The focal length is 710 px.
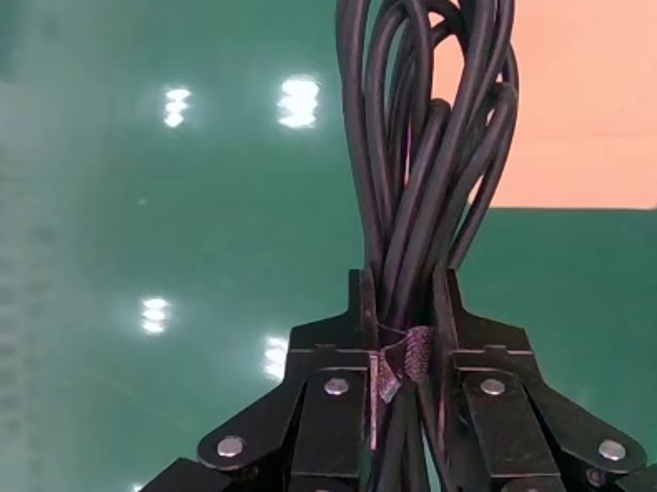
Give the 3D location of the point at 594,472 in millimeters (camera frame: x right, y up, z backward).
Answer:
(38, -33, -100)

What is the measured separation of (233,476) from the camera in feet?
0.324

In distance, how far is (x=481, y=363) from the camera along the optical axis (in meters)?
0.126

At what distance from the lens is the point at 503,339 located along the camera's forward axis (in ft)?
0.443

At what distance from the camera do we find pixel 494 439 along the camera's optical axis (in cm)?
10.3

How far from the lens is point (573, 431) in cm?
10.9

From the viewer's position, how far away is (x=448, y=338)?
133mm

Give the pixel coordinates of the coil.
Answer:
(431, 123)

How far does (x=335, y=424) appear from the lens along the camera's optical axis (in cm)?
10.7

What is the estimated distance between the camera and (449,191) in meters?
0.152
